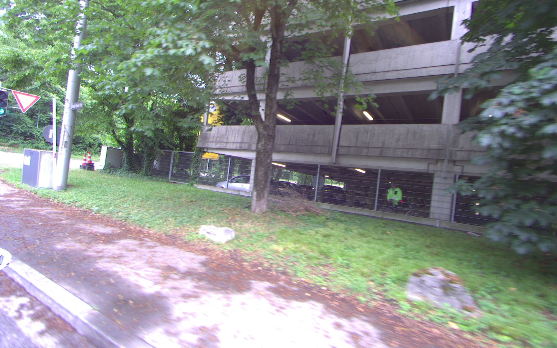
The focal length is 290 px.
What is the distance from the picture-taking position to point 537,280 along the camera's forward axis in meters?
4.36

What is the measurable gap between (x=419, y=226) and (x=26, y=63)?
1724 centimetres

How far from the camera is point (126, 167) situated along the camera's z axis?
1869 cm

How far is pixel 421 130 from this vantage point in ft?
33.3

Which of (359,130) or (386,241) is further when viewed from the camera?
(359,130)

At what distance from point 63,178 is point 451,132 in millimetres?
12877

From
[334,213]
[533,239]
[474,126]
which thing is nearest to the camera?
[533,239]

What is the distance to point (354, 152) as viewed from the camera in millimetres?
11280

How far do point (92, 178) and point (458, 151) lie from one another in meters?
15.0

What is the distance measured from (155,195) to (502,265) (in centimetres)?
970

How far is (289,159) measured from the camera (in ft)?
42.9

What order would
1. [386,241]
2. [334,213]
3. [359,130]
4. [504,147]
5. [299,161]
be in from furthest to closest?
[299,161] → [359,130] → [334,213] → [386,241] → [504,147]

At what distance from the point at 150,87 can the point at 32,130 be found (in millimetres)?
37515

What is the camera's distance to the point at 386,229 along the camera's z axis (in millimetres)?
7423

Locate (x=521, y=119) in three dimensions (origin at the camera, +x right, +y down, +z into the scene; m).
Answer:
(2.88, -0.71, 3.41)

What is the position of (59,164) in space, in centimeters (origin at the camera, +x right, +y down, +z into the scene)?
(-702, -54, 913)

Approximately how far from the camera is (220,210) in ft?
27.6

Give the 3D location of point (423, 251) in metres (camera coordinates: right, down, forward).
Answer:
(2.73, 1.27, 5.42)

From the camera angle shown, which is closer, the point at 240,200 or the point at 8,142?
the point at 240,200

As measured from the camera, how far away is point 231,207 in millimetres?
9133

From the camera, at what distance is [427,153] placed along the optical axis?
32.6 ft

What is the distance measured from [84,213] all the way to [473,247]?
360 inches

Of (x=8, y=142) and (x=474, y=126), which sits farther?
(x=8, y=142)
